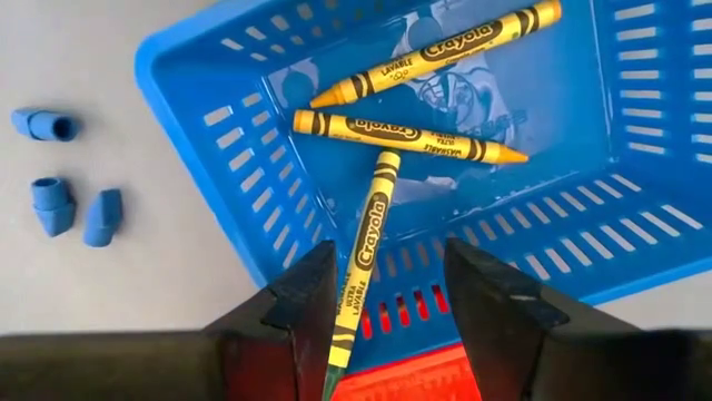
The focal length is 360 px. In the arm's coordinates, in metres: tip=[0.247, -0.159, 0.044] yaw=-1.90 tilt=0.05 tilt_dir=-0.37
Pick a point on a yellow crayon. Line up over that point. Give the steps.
Yellow crayon: at (367, 251)
Spot straight below the gripper: (384, 236)
Error right in the image: about -0.006 m
Error up in the image: about -0.004 m
Image right, in the arm's axes = (cos(yaw), sin(yaw)) = (cos(-1.90), sin(-1.90)) = (-0.323, -0.946)
Image up, in the arm's axes = (-sin(yaw), cos(yaw)) = (0.946, -0.323)
Move = error right * image right + error up * image up = -0.006 * (-0.323, -0.946) + (-0.004) * (0.946, -0.323) = (-0.002, 0.007) m
Target = tip + move = (0.247, -0.159) + (-0.002, 0.007) = (0.245, -0.152) m
Distance to move = sqrt((-0.002)^2 + 0.007^2) = 0.007 m
Lined up before moving (within 0.02 m)? 0.007 < 0.02, so yes
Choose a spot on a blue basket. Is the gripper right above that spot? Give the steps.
Blue basket: at (623, 167)
Spot straight below the gripper: (384, 236)
Error right in the image: about 0.099 m
Error up in the image: about 0.019 m
Image right, in the arm's axes = (cos(yaw), sin(yaw)) = (cos(-1.90), sin(-1.90)) = (-0.323, -0.946)
Image up, in the arm's axes = (-sin(yaw), cos(yaw)) = (0.946, -0.323)
Move = error right * image right + error up * image up = 0.099 * (-0.323, -0.946) + 0.019 * (0.946, -0.323) = (-0.014, -0.100) m
Target = tip + move = (0.247, -0.159) + (-0.014, -0.100) = (0.233, -0.259) m
Distance to move = sqrt((-0.014)^2 + (-0.100)^2) = 0.101 m
Lined up (within 0.02 m)? 0.101 >= 0.02, so no
